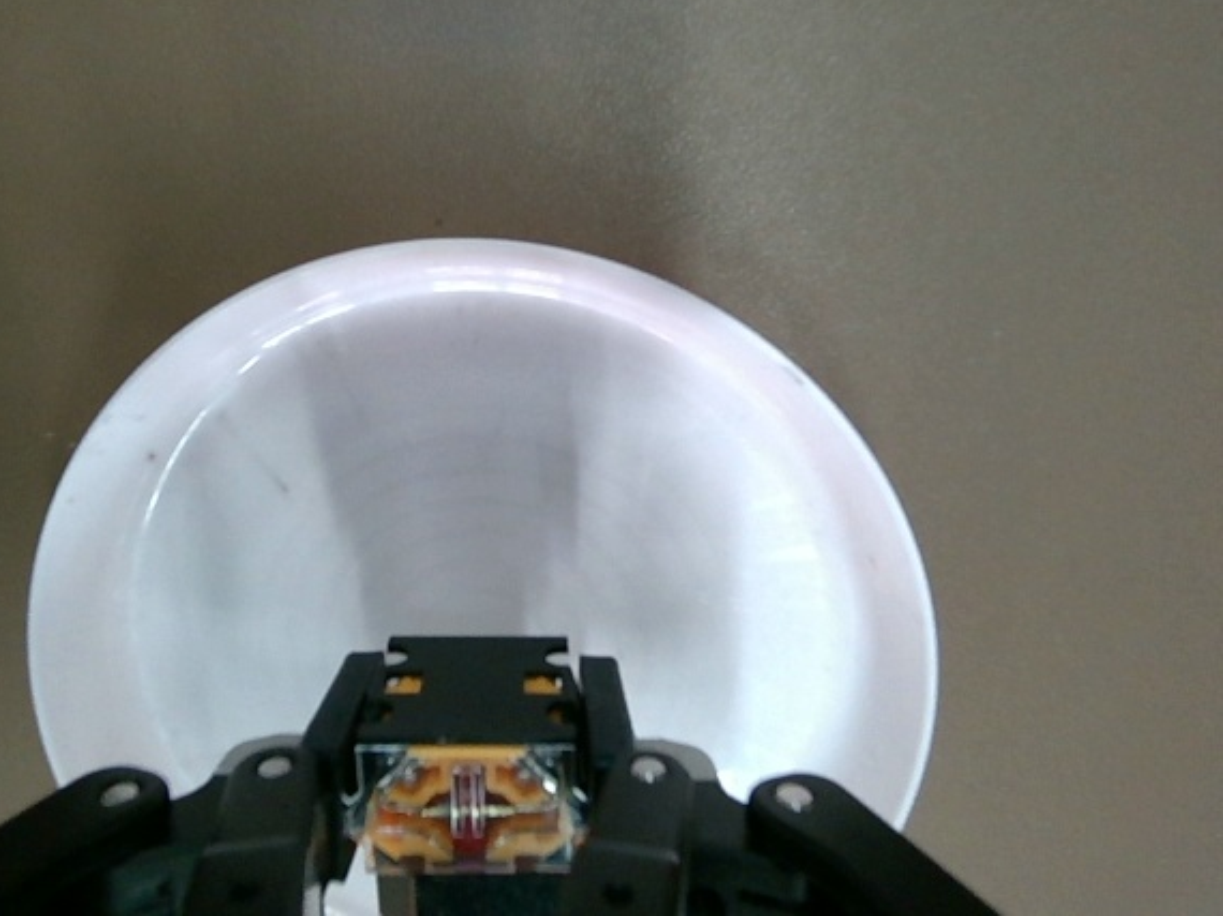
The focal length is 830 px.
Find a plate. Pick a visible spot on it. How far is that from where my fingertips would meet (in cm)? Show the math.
Where the fingertips would meet: at (486, 706), depth ≈ 16.4 cm
Plate: at (423, 434), depth ≈ 17.1 cm
Ahead = object depth - fingertip depth = 17.1 - 16.4 = 0.7 cm
Right of the fingertips ≈ -1.3 cm
Down from the fingertips ≈ -5.4 cm
Distance = √(ahead² + right² + down²) = √(0.7² + (-1.3)² + (-5.4)²) = 5.6 cm
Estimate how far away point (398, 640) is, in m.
0.153
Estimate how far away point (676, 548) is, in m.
0.174
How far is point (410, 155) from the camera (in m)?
0.165
